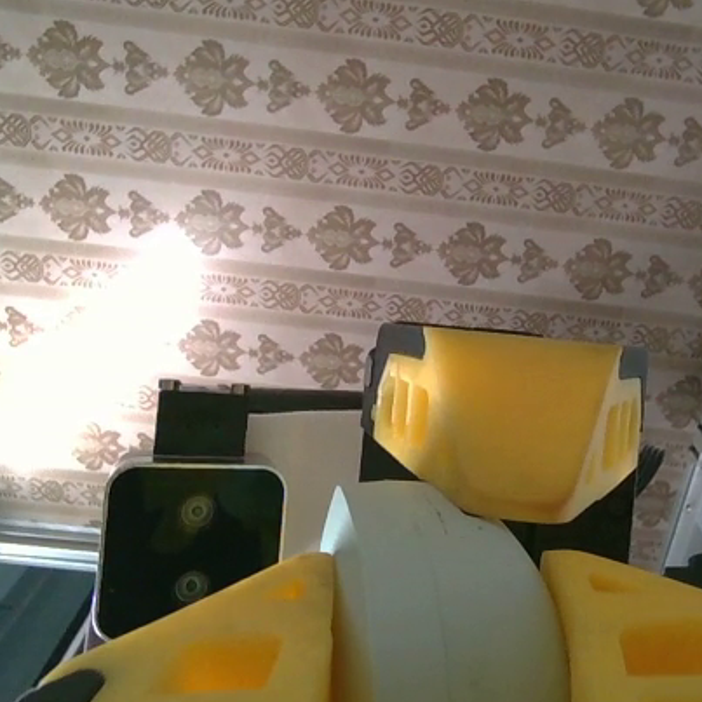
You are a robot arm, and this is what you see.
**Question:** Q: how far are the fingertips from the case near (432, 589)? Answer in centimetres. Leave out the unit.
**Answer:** 2.0

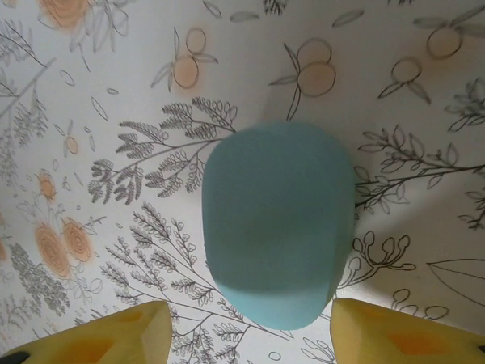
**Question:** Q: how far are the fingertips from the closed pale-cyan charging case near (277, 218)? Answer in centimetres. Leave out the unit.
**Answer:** 3.4

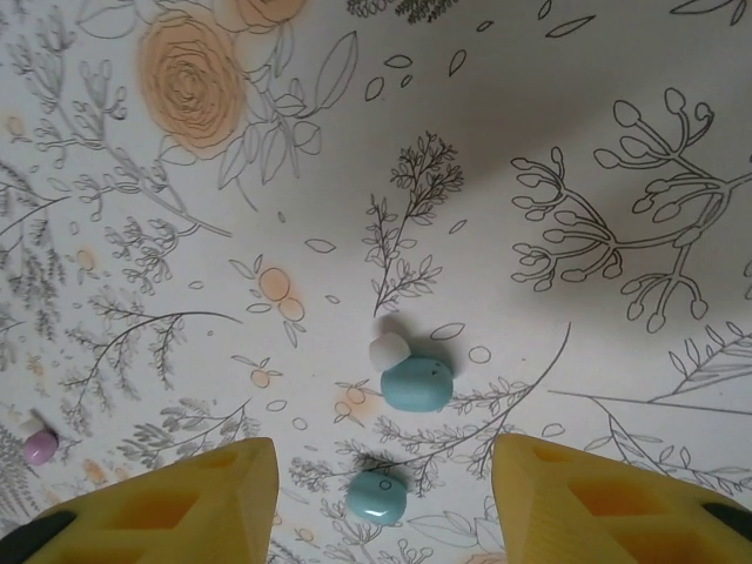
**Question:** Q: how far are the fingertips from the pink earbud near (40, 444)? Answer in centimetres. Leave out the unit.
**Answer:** 25.4

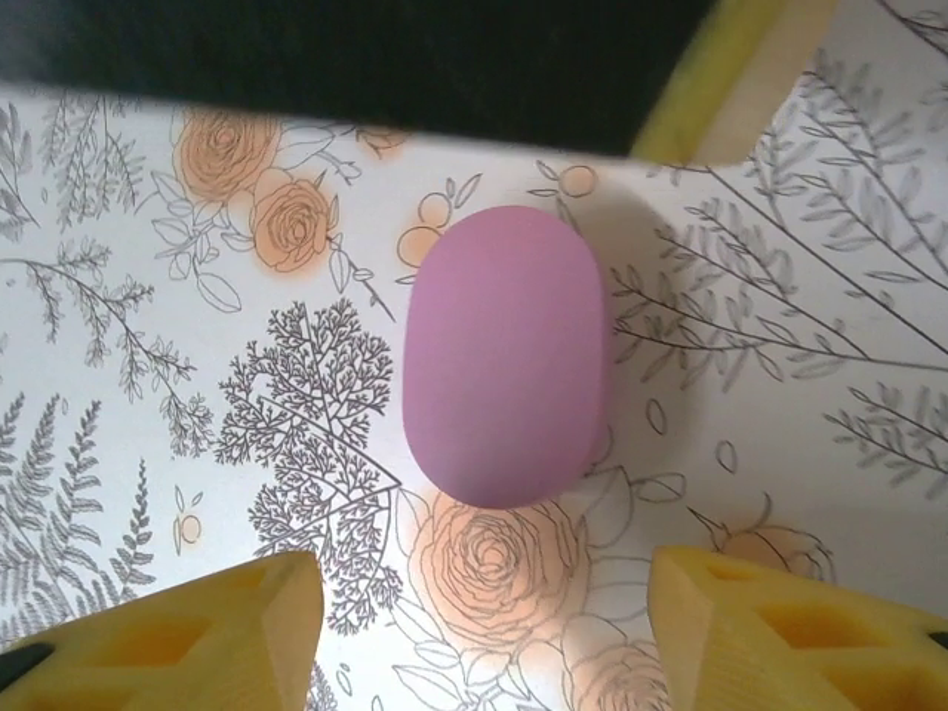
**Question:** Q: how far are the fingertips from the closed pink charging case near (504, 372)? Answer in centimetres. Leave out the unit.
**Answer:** 3.7

